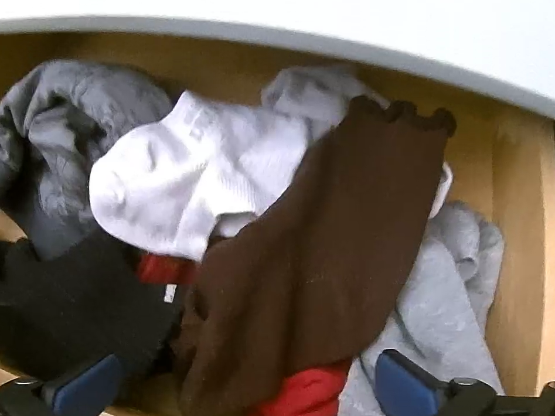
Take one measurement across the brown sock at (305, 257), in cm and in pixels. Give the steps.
Actual size: about 7.9 cm
Edge pixels: (262, 215), (381, 331)
Size in pixels = sqrt((381 - 262)^2 + (331 - 215)^2) = 166 px
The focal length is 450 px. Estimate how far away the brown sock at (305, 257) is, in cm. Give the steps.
Distance from the camera = focal length * actual size / size in pixels = 450 * 7.9 / 166 = 21.4 cm
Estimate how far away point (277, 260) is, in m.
0.20
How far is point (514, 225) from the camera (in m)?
0.24
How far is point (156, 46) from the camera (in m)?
0.32
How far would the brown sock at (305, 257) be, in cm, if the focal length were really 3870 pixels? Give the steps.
Distance from the camera = focal length * actual size / size in pixels = 3870 * 7.9 / 166 = 184.2 cm
